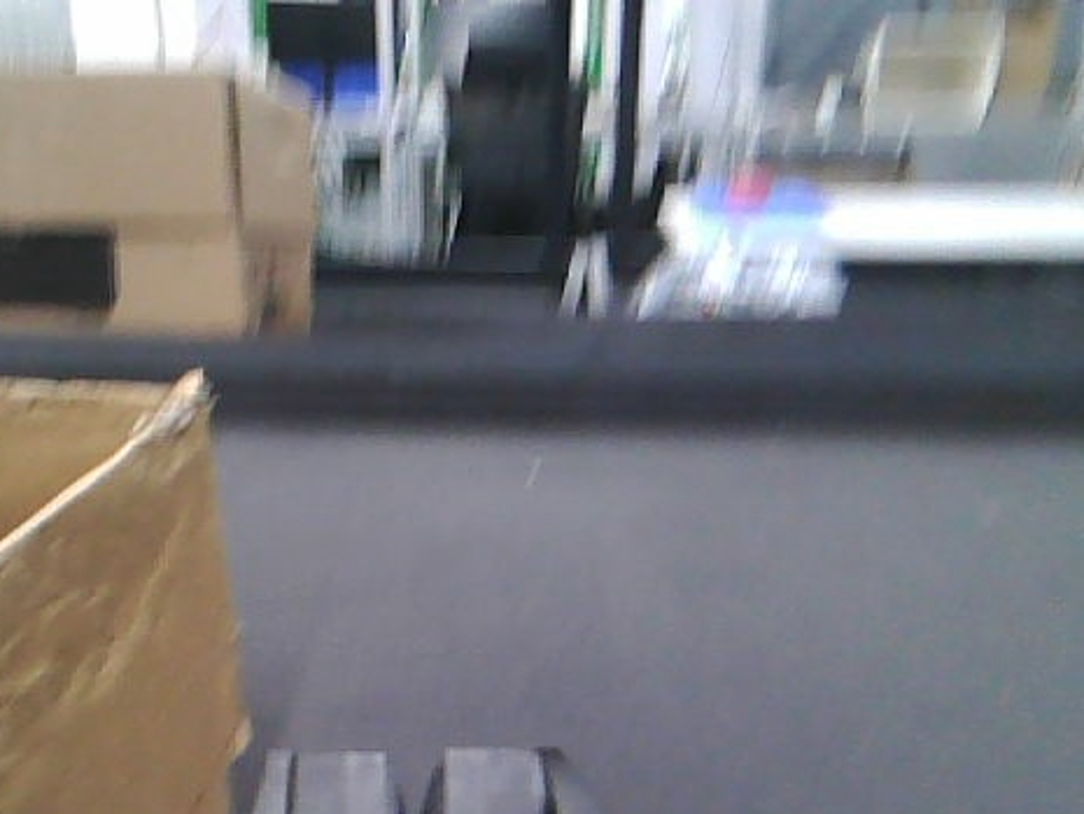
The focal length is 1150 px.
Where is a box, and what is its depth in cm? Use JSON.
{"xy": [141, 204], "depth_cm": 99.3}
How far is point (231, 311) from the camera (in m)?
1.03
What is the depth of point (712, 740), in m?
0.54
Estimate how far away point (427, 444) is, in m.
0.98
